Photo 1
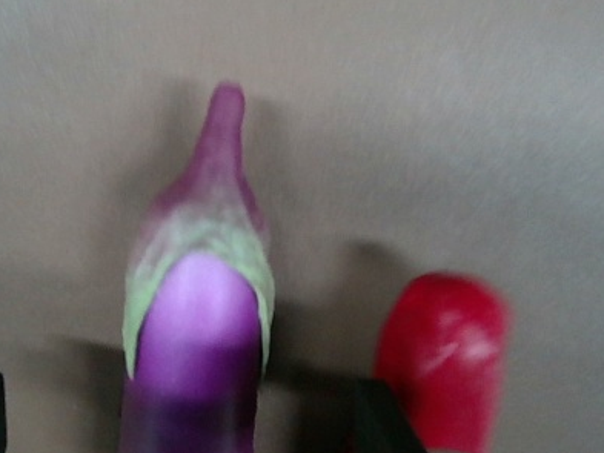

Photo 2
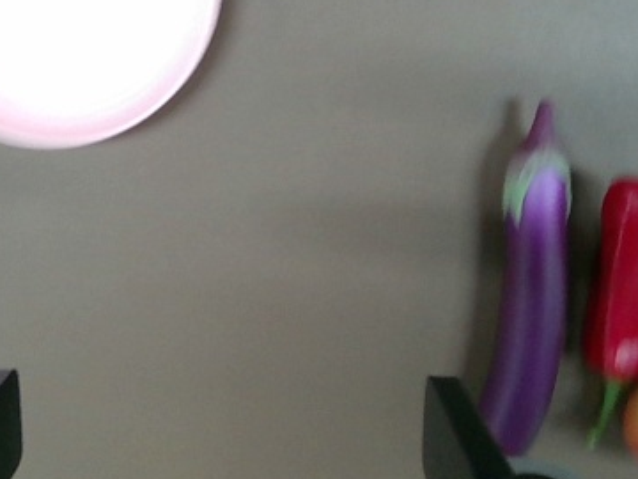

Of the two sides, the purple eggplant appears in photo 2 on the right.
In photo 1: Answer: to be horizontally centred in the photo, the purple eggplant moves right.
